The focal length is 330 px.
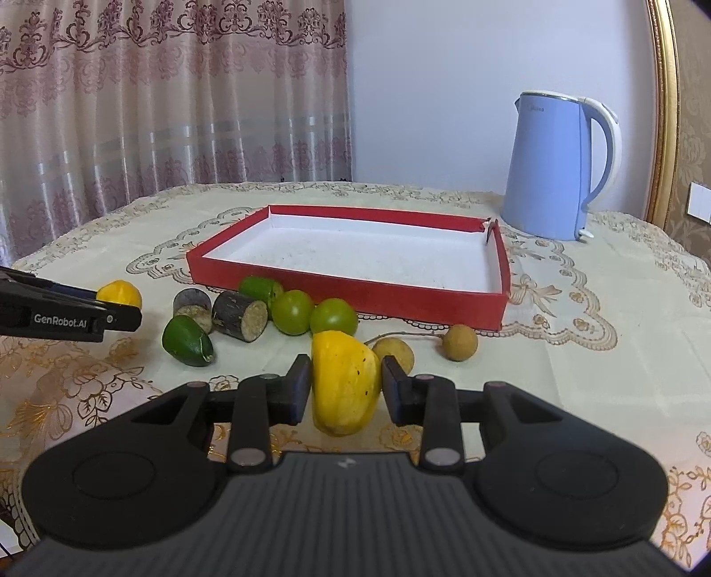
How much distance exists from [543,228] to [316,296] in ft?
1.26

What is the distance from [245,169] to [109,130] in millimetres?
534

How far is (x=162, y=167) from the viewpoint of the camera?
0.97 meters

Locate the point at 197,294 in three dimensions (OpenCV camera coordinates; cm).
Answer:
(-12.3, 1.1, 25.8)

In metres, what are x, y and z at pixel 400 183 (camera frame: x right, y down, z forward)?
(0.240, -0.423, 1.381)

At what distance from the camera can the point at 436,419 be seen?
0.233 feet

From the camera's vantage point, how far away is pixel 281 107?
1.19 meters

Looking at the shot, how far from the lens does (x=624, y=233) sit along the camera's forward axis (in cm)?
47.7

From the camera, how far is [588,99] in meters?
0.33

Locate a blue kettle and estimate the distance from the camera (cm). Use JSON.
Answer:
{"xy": [556, 169], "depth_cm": 40.6}

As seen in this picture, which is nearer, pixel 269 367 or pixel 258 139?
pixel 269 367

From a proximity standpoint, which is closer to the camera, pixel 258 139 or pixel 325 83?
pixel 258 139

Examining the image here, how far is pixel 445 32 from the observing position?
0.97m

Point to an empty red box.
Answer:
[347,295]

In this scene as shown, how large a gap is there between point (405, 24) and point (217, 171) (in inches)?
38.28

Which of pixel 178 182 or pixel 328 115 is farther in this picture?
pixel 328 115

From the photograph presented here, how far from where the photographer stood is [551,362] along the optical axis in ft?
0.70

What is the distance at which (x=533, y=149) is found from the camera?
1.386ft

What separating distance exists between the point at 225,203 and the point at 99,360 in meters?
0.49
